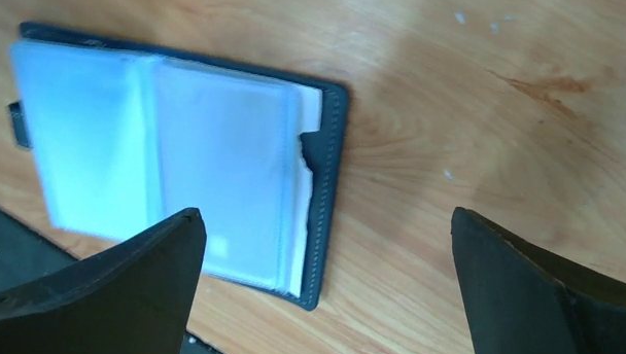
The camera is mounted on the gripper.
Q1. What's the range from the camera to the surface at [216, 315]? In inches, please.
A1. approx. 9.5 inches

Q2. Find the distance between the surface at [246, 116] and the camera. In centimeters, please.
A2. approx. 17.0 centimeters

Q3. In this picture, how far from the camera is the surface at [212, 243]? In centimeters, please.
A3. approx. 20.0 centimeters

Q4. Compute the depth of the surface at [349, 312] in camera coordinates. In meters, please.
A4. approx. 0.203 meters

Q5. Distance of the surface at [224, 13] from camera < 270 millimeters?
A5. yep

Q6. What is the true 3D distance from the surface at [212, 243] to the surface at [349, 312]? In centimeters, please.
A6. approx. 7.0 centimeters

